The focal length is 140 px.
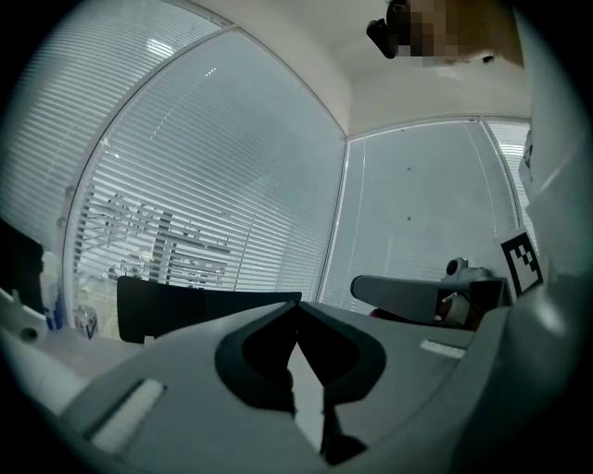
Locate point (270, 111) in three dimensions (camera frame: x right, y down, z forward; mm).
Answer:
(-122, -578, 519)

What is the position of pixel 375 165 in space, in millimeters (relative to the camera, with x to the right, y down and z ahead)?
(566, -503, 860)

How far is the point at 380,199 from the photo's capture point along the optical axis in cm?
79.6

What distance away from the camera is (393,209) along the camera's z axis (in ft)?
2.395

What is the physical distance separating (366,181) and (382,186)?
0.398 feet

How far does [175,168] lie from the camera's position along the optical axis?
0.320 m

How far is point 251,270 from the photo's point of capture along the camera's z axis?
0.542m

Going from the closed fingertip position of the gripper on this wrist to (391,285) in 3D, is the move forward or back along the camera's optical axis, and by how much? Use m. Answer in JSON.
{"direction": "back", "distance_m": 0.019}

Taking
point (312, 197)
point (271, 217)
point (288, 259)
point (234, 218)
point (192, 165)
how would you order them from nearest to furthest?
point (192, 165)
point (234, 218)
point (271, 217)
point (288, 259)
point (312, 197)

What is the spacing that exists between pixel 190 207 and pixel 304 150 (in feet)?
2.057

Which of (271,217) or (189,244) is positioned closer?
(189,244)

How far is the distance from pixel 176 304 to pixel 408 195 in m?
1.176

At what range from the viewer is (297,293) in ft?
2.375

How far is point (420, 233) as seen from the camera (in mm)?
603

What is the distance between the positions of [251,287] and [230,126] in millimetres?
638

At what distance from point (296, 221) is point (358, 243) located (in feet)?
1.419

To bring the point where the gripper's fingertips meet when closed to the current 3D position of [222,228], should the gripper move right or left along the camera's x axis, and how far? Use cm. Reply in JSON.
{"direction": "left", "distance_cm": 26.3}

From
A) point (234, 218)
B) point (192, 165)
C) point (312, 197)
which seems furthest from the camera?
point (312, 197)

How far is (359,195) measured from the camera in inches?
35.77

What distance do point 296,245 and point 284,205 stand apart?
0.217 m

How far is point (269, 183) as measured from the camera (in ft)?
1.862

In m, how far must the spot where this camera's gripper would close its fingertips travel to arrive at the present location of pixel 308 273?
0.721

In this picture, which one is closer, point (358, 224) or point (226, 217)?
point (226, 217)

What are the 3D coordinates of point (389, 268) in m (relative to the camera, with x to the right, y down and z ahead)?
(0.513, 0.180, 0.678)

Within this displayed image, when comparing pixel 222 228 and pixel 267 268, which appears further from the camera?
pixel 267 268

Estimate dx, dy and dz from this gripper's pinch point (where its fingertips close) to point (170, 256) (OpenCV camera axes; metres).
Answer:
(-0.389, 0.012, 0.230)

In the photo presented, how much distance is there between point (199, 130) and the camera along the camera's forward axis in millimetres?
344
